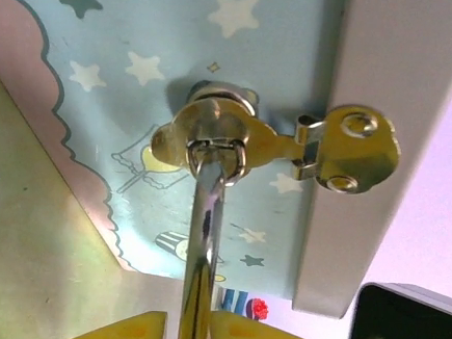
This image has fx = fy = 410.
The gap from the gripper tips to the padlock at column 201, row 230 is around 1.4 inches.
